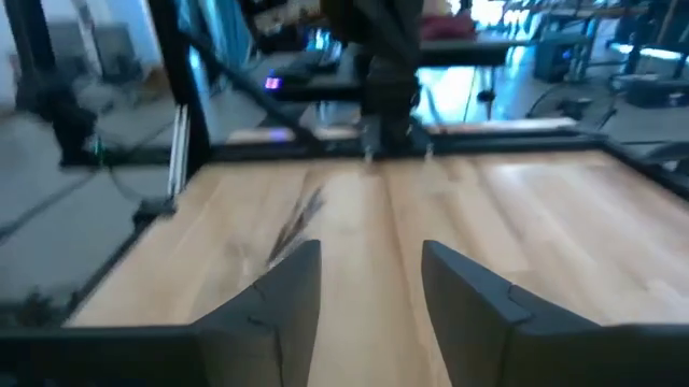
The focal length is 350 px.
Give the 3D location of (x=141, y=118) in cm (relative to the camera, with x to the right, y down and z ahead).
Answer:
(-215.8, -83.3, 375.0)

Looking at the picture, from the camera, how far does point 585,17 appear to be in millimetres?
3775

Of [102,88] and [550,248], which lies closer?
[550,248]

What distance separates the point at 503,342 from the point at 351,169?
1.770 feet

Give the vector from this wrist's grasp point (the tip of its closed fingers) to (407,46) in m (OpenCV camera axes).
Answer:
(0.031, -0.113, 0.112)

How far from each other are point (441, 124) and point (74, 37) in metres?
4.354

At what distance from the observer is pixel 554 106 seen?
245.9cm

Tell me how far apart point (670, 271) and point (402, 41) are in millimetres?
368

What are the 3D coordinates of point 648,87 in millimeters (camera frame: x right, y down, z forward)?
(2836, -1001, 3200)

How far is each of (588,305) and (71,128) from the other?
803mm

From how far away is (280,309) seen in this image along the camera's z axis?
0.208 feet

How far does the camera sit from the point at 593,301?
0.325 m

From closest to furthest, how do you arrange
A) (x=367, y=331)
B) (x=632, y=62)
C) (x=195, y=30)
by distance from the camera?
(x=367, y=331)
(x=195, y=30)
(x=632, y=62)

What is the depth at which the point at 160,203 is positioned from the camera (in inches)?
20.37

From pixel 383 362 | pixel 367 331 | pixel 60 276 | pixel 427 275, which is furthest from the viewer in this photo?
pixel 60 276

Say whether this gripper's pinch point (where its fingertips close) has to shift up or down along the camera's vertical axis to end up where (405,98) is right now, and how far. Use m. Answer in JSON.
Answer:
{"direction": "up", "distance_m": 0.181}

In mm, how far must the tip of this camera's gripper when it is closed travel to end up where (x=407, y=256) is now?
298

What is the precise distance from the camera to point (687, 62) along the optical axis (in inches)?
132.10

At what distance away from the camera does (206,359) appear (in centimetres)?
3.6

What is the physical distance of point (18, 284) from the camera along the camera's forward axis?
1637 millimetres

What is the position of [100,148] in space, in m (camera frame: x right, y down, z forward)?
(-0.461, -0.090, 0.664)

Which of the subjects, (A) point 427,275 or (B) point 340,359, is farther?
(B) point 340,359

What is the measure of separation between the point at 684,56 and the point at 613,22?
0.717 metres

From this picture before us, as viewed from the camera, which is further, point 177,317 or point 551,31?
point 551,31

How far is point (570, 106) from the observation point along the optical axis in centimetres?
239.0

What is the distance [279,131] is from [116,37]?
413.4cm

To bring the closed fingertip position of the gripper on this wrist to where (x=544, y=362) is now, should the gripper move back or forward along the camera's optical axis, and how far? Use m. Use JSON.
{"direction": "back", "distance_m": 0.056}
